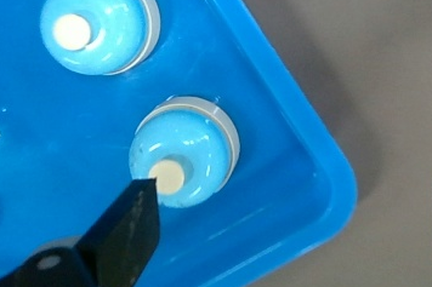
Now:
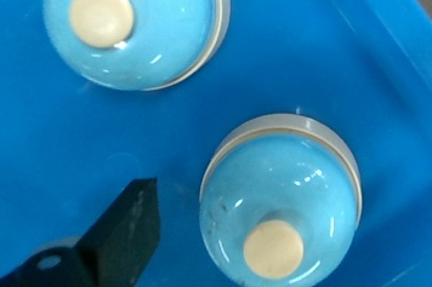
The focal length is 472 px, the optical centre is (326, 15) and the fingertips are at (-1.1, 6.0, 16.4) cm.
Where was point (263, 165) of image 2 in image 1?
[172, 127]
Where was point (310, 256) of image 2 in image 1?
[192, 183]
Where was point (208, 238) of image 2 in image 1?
[132, 168]
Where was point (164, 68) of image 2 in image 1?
[111, 63]
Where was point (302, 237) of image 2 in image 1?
[184, 172]
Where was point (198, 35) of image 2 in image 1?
[135, 42]
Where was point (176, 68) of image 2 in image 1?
[120, 62]
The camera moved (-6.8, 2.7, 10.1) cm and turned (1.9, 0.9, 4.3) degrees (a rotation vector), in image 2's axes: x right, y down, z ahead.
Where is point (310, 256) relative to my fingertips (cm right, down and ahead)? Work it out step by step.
Same point in image 1: (192, 183)
Lens distortion: small
Without the rotation = (192, 183) rotated by (-1.9, -0.9, -4.3) degrees = (196, 212)
Disparity in x = 196 - 310 = -114 px
Pixels from centre = 196 - 326 = -130 px
Depth = (focal length · move right - pixels from centre · move ahead) / disparity = (472 · (-6.8) - (-130) · 10.1) / (-114) = (-3209.6 - (-1313)) / (-114) = -1896.6 / (-114) = 16.6 cm
Right of the camera = (x - centre x) · depth / focal length = (310 - 326) · 16.6 / 472 = -0.6 cm
Down from the camera = (y - centre y) · depth / focal length = (256 - 15) · 16.6 / 472 = 8.5 cm
From the fingertips = (right, down, depth) - fingertips = (-0.6, 8.5, 16.6) - (-1.1, 6.0, 16.4) = (0.5, 2.5, 0.2) cm
Between the fingers? no
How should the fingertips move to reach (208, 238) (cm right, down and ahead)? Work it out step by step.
Same point in image 1: (132, 168)
Lens distortion: small
Without the rotation = (132, 168) rotated by (-1.9, -0.9, -4.3) degrees = (134, 201)
Disparity in x = 134 - 208 = -74 px
Pixels from centre = 134 - 326 = -192 px
Depth = (focal length · move right - pixels from centre · move ahead) / disparity = (472 · (-6.8) - (-192) · 10.1) / (-74) = (-3209.6 - (-1939.2)) / (-74) = -1270.4 / (-74) = 17.2 cm
Right of the camera = (x - centre x) · depth / focal length = (208 - 326) · 17.2 / 472 = -4.3 cm
Down from the camera = (y - centre y) · depth / focal length = (238 - 15) · 17.2 / 472 = 8.1 cm
From the fingertips = (right, down, depth) - fingertips = (-4.3, 8.1, 17.2) - (-1.1, 6.0, 16.4) = (-3.2, 2.1, 0.8) cm
Between the fingers? no
